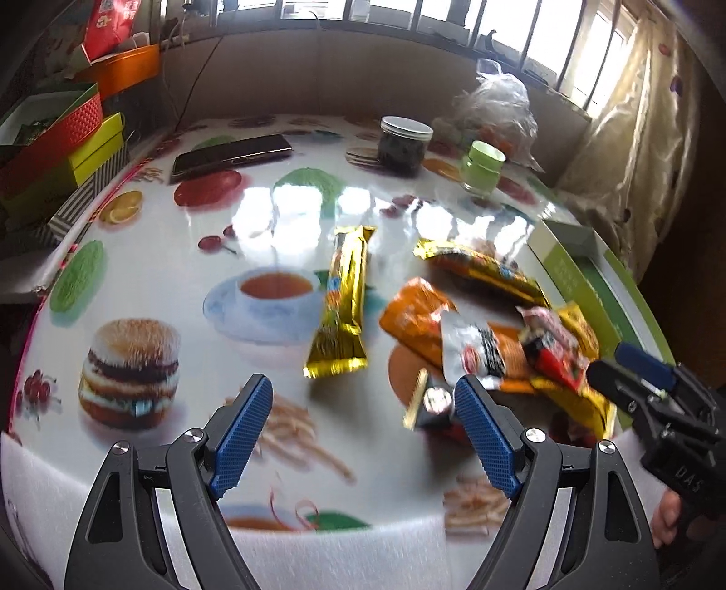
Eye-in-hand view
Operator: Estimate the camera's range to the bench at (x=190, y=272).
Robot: The camera is 7.4 in from the bench at (x=190, y=272).
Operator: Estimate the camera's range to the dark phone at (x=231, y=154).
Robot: The camera is 11.6 in from the dark phone at (x=231, y=154).
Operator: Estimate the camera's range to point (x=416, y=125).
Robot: The camera is 12.3 in from point (x=416, y=125).
